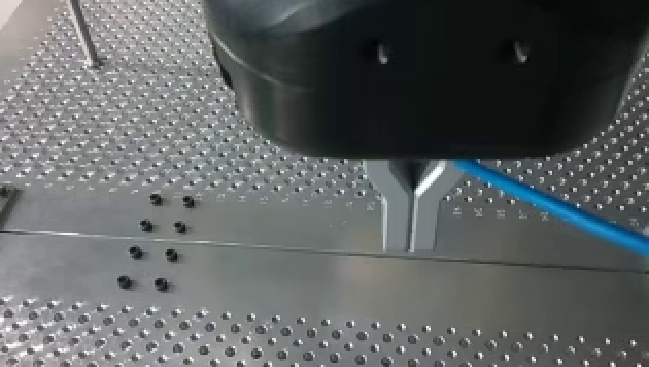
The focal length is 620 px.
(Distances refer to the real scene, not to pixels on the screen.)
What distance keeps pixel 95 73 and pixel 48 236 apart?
0.749 ft

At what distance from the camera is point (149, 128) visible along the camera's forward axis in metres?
0.654

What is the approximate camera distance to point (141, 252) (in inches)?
21.46

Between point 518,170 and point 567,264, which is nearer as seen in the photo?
point 567,264

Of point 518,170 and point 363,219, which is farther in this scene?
point 518,170

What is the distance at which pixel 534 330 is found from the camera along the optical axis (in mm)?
484

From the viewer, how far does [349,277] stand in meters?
0.523

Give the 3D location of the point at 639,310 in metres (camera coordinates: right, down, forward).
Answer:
(0.256, 0.103, 0.493)

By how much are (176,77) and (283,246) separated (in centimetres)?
26.8

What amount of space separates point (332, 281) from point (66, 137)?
31.8 centimetres

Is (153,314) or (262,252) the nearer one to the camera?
(153,314)

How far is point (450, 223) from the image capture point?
0.560 m

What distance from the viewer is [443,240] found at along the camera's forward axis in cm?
54.7

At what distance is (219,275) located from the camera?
0.529 m

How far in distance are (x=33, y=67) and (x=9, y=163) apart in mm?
153

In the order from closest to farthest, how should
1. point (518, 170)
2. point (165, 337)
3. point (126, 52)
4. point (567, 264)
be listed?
point (165, 337)
point (567, 264)
point (518, 170)
point (126, 52)

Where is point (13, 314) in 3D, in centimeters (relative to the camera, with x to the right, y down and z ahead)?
(-24.5, 10.4, 51.0)

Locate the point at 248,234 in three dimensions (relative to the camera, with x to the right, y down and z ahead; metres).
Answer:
(-0.067, 0.045, 0.557)

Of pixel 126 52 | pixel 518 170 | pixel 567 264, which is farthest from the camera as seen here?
pixel 126 52

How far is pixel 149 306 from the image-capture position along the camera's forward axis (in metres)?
0.511

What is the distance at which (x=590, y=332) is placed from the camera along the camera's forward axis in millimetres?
481

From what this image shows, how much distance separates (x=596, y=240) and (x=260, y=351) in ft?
1.006

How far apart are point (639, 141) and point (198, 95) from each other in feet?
1.519
